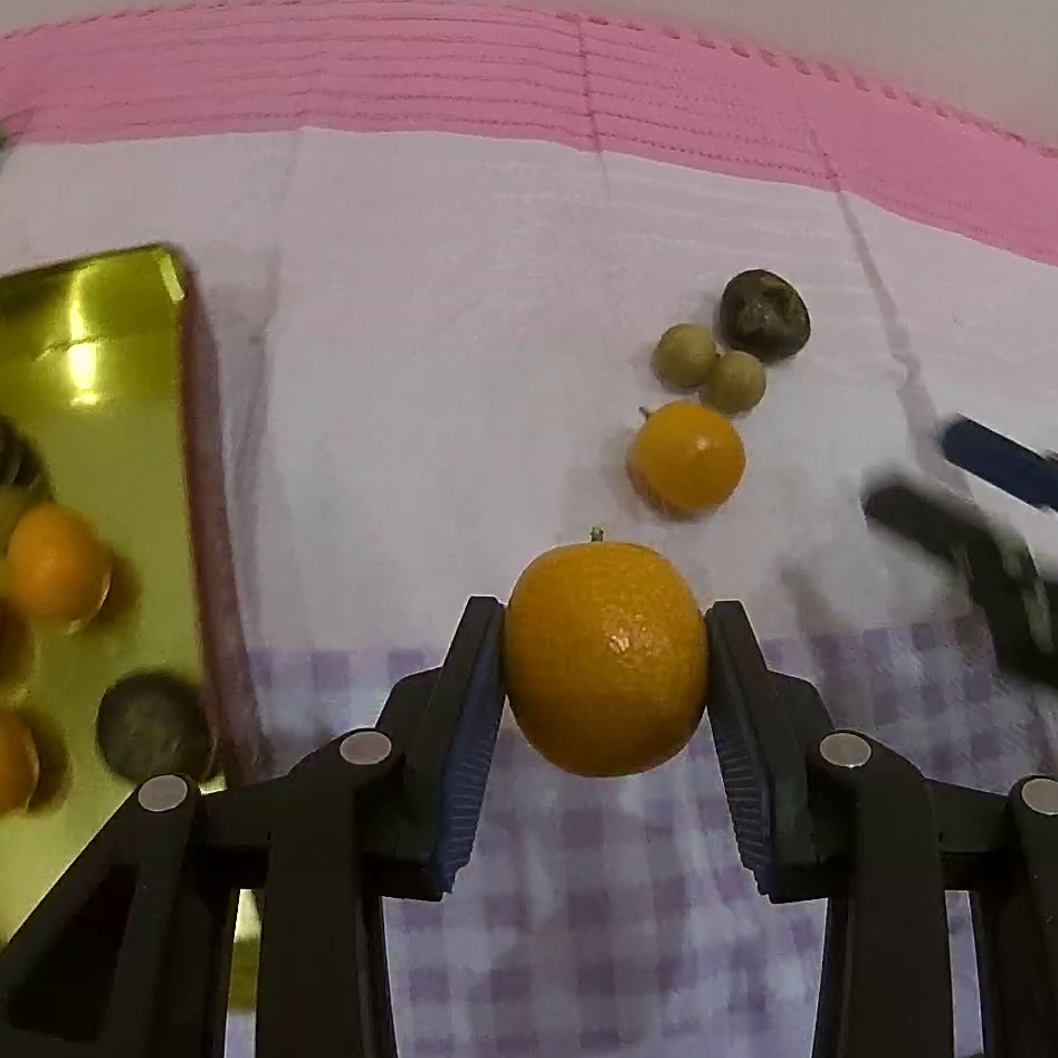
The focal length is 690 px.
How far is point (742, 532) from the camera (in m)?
0.258
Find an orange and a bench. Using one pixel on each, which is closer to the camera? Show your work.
Orange: pixel (606, 658), depth ≈ 9.9 cm
Bench: pixel (511, 265), depth ≈ 28.9 cm
Compare the depths: 9.9 < 28.9
Closer: orange
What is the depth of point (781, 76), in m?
0.422
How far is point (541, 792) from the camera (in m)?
0.188
